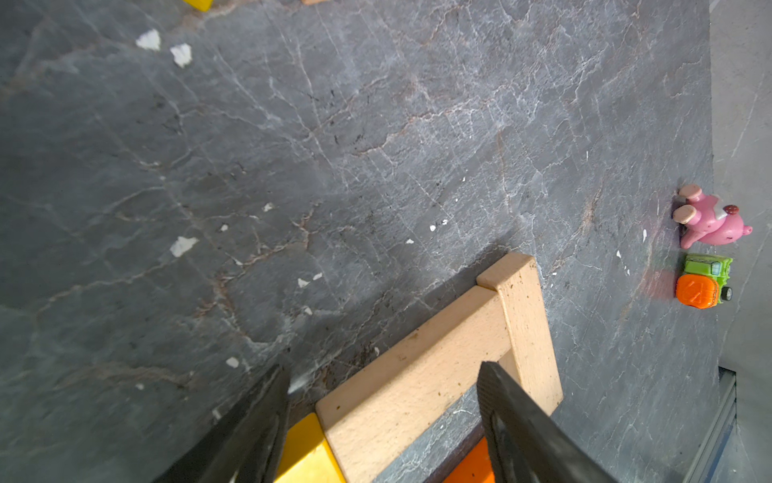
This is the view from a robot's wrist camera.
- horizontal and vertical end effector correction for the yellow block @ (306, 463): 2.5 centimetres left, 1.3 centimetres down.
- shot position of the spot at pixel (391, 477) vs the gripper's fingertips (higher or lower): Lower.
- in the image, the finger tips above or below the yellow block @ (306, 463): Above.
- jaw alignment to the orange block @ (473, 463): 4.5 centimetres right, 7.3 centimetres down.
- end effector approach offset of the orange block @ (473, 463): 1.0 centimetres.
